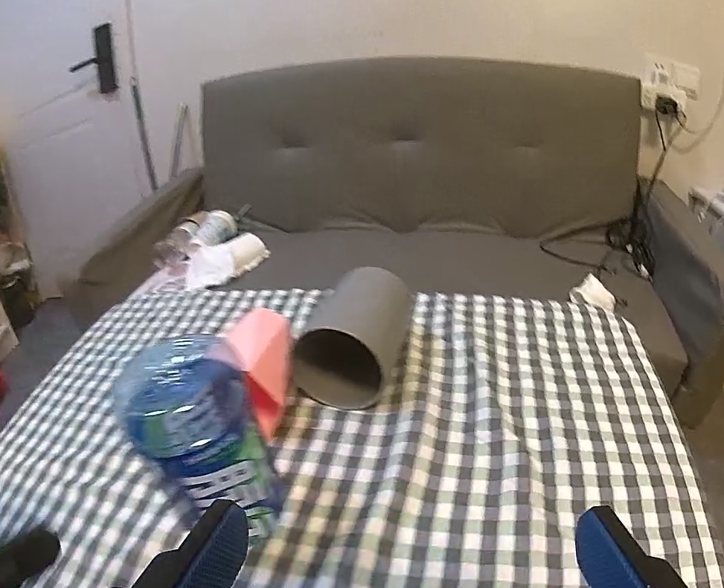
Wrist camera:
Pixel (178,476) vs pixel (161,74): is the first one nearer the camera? Yes.
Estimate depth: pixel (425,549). 0.219 m.
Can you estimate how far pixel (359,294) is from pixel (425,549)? 0.184 m.
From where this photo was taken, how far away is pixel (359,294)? 0.336 m.
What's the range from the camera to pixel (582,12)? 0.925 m.
